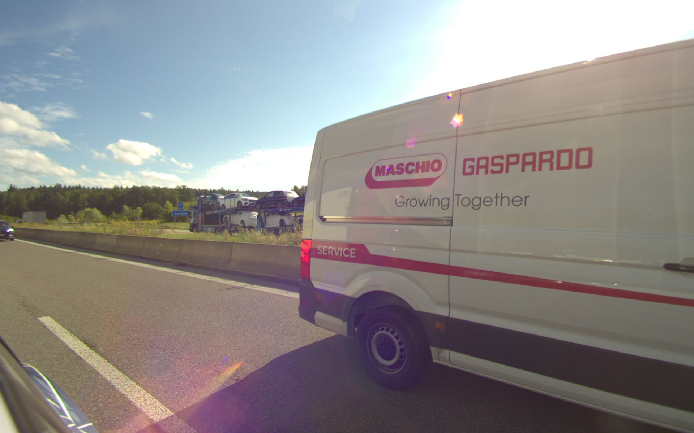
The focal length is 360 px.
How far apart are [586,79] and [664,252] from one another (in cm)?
114

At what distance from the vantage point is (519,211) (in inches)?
99.3

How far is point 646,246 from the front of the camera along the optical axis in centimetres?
204

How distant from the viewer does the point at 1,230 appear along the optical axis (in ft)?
95.6

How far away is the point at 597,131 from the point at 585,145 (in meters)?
0.10

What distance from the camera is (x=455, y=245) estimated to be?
2.76m

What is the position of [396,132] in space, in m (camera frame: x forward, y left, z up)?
(3.27, -0.50, 0.73)

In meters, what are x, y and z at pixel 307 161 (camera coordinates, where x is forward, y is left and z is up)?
(4.02, 0.38, 0.58)

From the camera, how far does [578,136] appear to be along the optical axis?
2348mm

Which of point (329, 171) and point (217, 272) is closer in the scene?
point (329, 171)

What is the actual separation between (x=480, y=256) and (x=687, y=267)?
109 cm

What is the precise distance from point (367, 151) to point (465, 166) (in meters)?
1.00

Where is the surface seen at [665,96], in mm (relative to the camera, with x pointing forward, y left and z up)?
(2080, -1868, 669)

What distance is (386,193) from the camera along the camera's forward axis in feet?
10.7

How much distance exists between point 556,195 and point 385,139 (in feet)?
4.92

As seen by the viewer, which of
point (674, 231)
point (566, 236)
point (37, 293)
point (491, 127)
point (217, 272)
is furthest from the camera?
point (217, 272)

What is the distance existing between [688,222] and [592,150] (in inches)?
23.9

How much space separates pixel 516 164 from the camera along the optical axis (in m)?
2.57

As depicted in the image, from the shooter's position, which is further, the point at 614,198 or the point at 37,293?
the point at 37,293

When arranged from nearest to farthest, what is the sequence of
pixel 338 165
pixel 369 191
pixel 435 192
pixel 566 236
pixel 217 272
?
pixel 566 236, pixel 435 192, pixel 369 191, pixel 338 165, pixel 217 272

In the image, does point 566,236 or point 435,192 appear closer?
point 566,236

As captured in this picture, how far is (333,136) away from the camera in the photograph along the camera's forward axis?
3795 mm

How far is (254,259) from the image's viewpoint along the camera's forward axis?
33.8 feet
